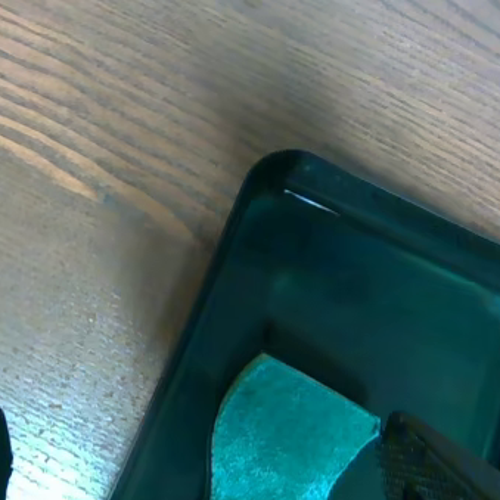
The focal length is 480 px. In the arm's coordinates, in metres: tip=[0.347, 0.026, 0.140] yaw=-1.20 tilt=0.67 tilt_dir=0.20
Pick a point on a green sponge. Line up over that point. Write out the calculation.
Green sponge: pixel (291, 434)
Going straight down, the gripper lands at: (153, 393)
Offset right in the picture ≈ 0.060 m
Offset up in the picture ≈ -0.016 m
Picture right, in the arm's axes = (cos(yaw), sin(yaw)) = (cos(-1.20), sin(-1.20)) = (0.362, -0.932)
Picture up, in the arm's axes = (-sin(yaw), cos(yaw)) = (0.932, 0.362)
Move = offset right * picture right + offset up * picture up = 0.060 * (0.362, -0.932) + (-0.016) * (0.932, 0.362) = (0.007, -0.062) m
Target = tip + move = (0.347, 0.026) + (0.007, -0.062) = (0.354, -0.036) m
Length of the move = sqrt(0.007^2 + (-0.062)^2) = 0.062 m
Lined up before the move (within 0.02 m)? 0.062 >= 0.02, so no
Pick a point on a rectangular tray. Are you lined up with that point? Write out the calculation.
Rectangular tray: pixel (438, 326)
Going straight down, the gripper lands at: (153, 393)
Offset right in the picture ≈ 0.156 m
Offset up in the picture ≈ 0.036 m
Picture right, in the arm's axes = (cos(yaw), sin(yaw)) = (cos(-1.20), sin(-1.20)) = (0.362, -0.932)
Picture up, in the arm's axes = (-sin(yaw), cos(yaw)) = (0.932, 0.362)
Move = offset right * picture right + offset up * picture up = 0.156 * (0.362, -0.932) + 0.036 * (0.932, 0.362) = (0.090, -0.132) m
Target = tip + move = (0.347, 0.026) + (0.090, -0.132) = (0.437, -0.106) m
Length of the move = sqrt(0.090^2 + (-0.132)^2) = 0.160 m
Lined up (within 0.02 m)? 0.160 >= 0.02, so no
